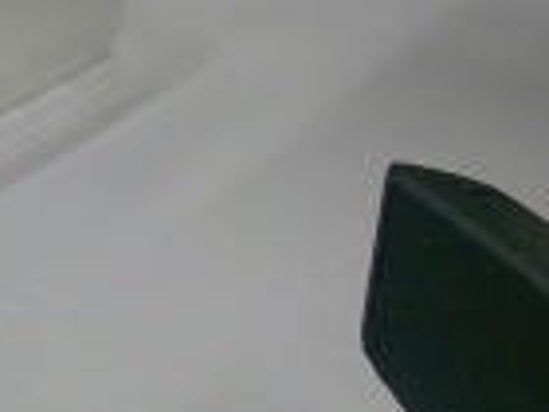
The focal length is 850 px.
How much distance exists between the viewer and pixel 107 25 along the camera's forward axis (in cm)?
32.5

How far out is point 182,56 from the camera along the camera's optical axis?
0.355 m

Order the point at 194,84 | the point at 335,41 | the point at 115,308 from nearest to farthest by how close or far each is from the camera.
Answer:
the point at 115,308 → the point at 194,84 → the point at 335,41

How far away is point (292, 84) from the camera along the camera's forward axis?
0.354 metres

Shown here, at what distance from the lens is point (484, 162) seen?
0.334m

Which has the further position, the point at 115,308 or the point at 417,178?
the point at 115,308

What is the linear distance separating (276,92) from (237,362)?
15.0cm

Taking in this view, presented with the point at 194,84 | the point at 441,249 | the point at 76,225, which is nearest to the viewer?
the point at 441,249

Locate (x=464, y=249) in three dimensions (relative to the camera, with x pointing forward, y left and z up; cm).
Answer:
(9.6, -1.9, -0.5)

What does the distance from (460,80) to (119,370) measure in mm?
225

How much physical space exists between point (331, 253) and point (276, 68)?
0.382 feet

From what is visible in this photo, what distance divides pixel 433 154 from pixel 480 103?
0.163 ft

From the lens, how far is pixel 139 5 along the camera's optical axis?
38.7 cm

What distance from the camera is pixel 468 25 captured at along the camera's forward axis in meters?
0.428

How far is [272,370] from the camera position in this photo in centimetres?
22.7

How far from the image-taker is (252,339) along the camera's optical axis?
0.768 feet

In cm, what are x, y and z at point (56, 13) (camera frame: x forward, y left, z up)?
(28.9, 7.5, 6.7)

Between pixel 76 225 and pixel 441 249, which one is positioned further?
pixel 76 225

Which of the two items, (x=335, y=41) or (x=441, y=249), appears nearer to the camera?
(x=441, y=249)

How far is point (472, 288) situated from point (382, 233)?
0.059 ft

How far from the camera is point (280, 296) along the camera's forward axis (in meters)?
0.252

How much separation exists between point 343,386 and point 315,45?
0.197 metres

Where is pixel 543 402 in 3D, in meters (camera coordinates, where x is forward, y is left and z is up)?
(0.086, -0.024, -0.018)
